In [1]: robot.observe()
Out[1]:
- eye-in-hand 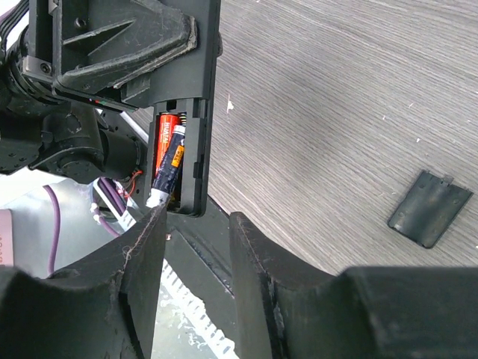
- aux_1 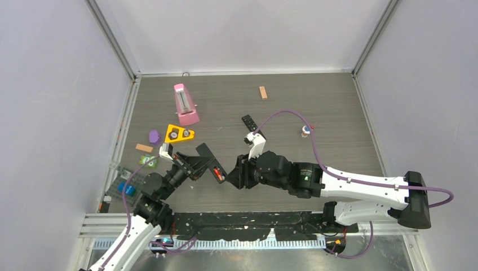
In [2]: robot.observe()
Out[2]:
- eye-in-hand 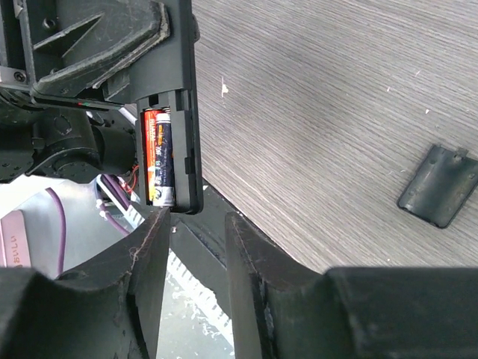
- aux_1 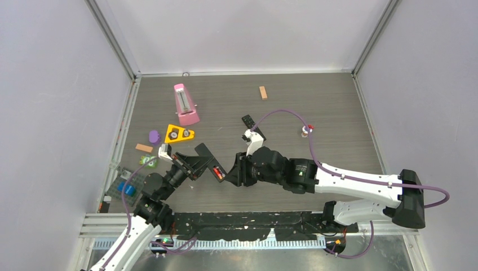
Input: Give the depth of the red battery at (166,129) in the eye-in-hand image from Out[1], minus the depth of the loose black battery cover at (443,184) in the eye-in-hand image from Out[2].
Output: -8.3 centimetres
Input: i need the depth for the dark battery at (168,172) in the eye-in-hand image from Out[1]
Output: 15.6 centimetres
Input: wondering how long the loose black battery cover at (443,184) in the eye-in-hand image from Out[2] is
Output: 6.0 centimetres
